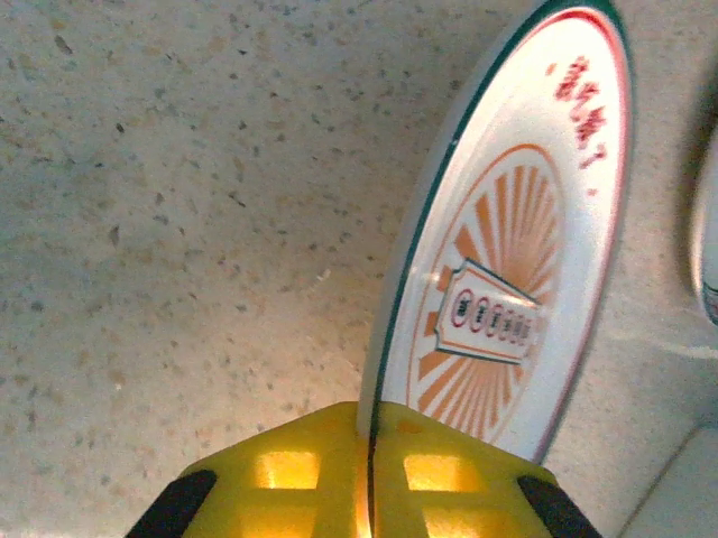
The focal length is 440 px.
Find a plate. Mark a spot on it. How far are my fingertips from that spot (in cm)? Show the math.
Where the fingertips would meet: at (364, 428), depth: about 9.3 cm
Plate: at (703, 226), depth: about 27.0 cm
Ahead = object depth - fingertip depth = 27.0 - 9.3 = 17.7 cm
Right of the fingertips: about 21.5 cm
Down from the fingertips: about -6.0 cm
Total distance = sqrt(ahead^2 + right^2 + down^2) = sqrt(17.7^2 + 21.5^2 + (-6.0)^2) = 28.5 cm
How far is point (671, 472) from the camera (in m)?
0.33
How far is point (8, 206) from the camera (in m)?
0.09
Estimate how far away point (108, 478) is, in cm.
10.6
